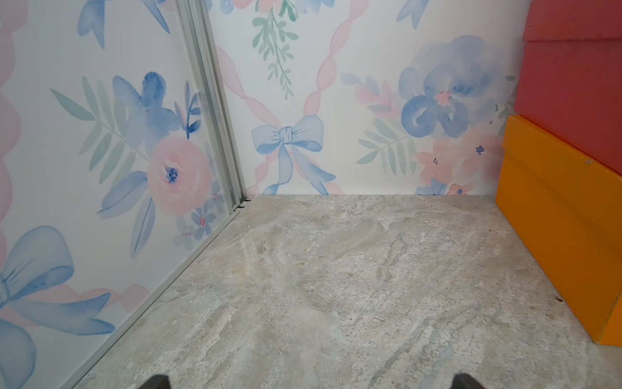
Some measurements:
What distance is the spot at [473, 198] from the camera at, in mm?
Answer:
450 mm.
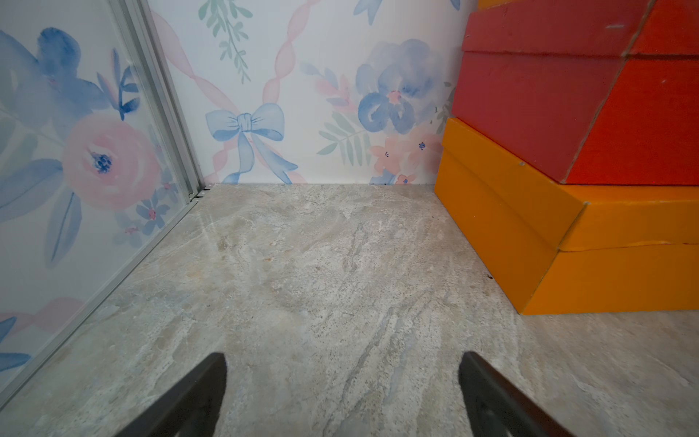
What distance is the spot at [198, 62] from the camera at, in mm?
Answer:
394 mm.
